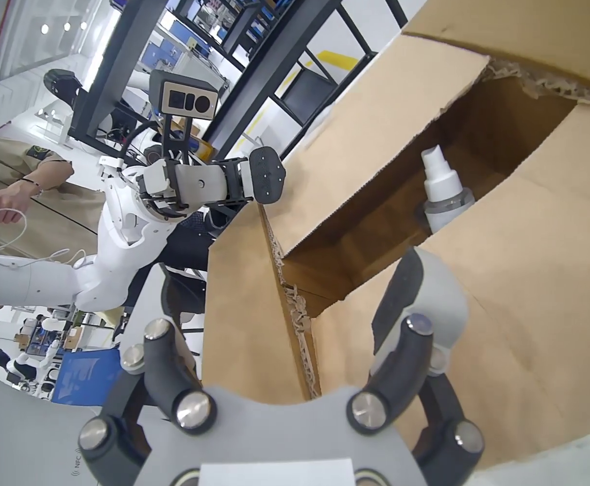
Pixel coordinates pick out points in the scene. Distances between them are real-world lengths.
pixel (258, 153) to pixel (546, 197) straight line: 228 mm
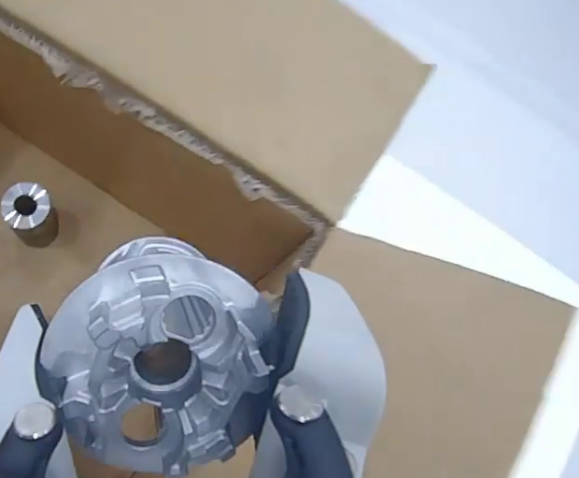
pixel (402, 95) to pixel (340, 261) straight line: 118 mm
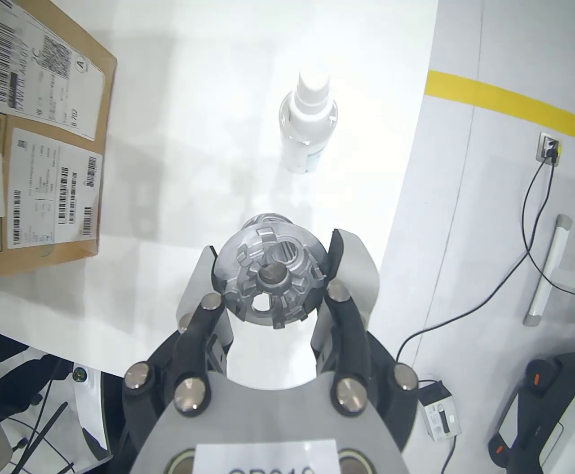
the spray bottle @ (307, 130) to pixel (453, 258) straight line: 946 mm
